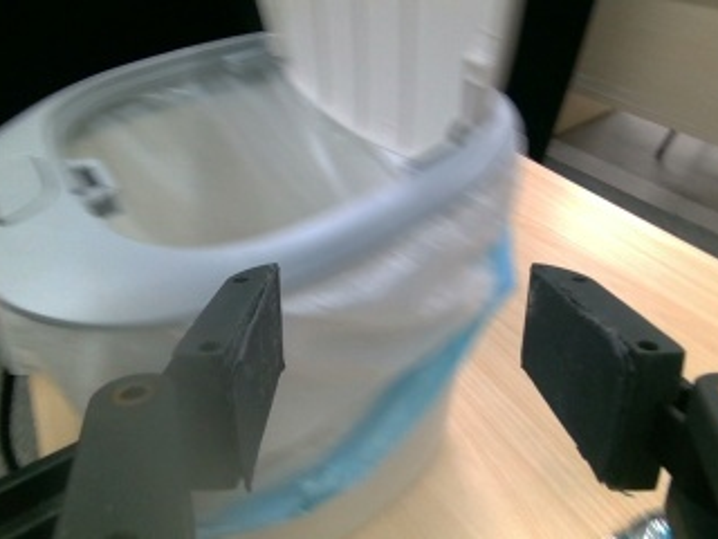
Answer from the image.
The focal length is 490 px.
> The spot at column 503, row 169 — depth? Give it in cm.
17.5 centimetres
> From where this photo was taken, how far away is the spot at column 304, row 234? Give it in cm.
13.9 centimetres
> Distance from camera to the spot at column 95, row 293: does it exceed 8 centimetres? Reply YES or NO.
YES
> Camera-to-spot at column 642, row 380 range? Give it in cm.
7.0 centimetres
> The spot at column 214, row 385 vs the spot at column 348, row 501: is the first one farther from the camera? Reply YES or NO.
NO
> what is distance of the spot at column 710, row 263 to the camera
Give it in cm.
48.0 centimetres
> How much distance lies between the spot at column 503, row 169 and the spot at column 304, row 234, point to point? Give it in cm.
8.1 centimetres
